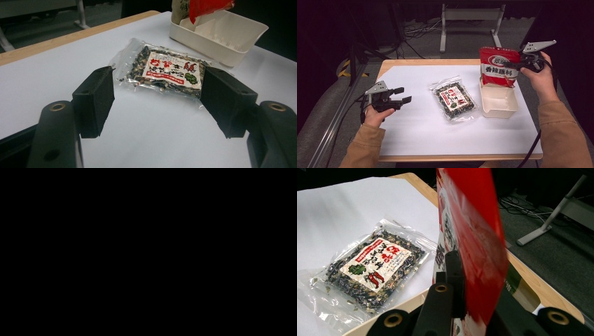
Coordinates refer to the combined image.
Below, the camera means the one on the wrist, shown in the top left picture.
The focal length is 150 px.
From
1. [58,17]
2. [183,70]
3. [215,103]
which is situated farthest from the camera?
[58,17]

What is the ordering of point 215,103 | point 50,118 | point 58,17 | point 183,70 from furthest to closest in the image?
point 58,17 > point 183,70 > point 215,103 > point 50,118

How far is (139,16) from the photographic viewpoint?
0.612m

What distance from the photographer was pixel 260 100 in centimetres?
32.7

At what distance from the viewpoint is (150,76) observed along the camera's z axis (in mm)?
306

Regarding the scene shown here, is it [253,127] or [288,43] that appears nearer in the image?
[253,127]

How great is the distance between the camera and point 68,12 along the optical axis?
204.0cm

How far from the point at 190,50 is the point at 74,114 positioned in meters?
0.412

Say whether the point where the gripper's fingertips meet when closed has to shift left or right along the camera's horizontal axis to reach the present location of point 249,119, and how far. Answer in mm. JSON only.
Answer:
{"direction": "right", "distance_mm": 45}

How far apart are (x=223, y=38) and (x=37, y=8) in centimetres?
164.4

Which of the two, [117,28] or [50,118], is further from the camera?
[117,28]

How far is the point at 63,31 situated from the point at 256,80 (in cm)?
185.8

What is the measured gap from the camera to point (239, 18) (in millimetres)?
436

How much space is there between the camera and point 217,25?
48.0cm

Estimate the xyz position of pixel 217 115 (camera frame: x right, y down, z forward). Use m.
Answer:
(0.041, 0.018, 0.091)

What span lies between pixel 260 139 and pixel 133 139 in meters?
0.182

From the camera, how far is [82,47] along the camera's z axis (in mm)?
369

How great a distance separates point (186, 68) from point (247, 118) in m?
0.273

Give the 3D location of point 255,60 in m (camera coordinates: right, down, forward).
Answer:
(0.320, -0.071, 0.452)

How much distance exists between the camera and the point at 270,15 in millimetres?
512

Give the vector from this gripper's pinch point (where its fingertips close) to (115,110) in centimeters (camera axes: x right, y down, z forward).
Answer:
(-6.0, 4.8, 14.7)

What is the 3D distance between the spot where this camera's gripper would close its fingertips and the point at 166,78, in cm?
19.8

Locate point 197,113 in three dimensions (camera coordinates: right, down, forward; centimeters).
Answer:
(8.8, 5.3, 27.4)

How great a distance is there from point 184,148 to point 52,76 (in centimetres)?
27.0

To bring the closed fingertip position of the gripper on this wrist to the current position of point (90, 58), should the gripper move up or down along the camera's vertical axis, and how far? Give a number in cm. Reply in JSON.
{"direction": "up", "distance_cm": 5.4}

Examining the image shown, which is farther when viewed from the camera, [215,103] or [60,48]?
[60,48]

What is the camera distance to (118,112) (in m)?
0.252
